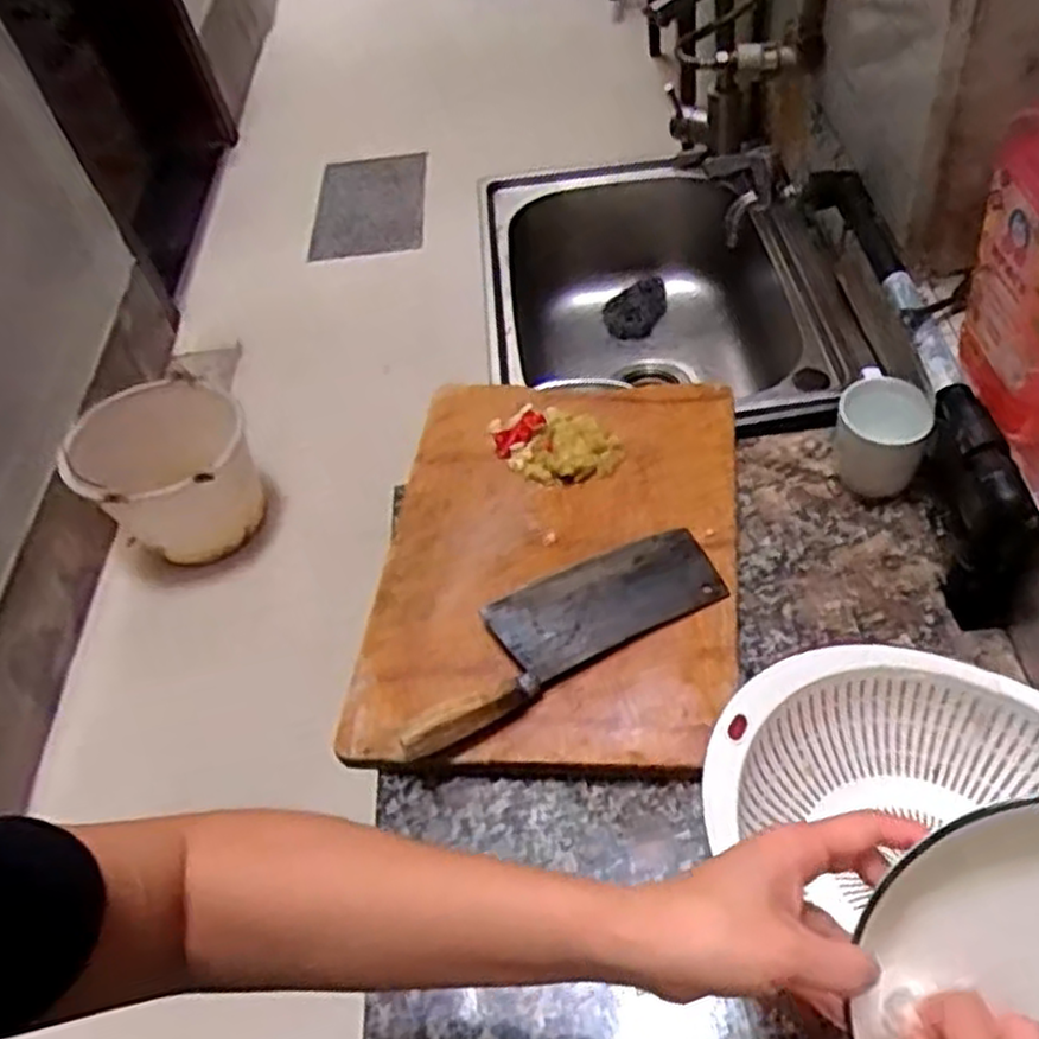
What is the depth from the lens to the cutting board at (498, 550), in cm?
77.0
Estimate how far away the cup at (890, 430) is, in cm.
80.3
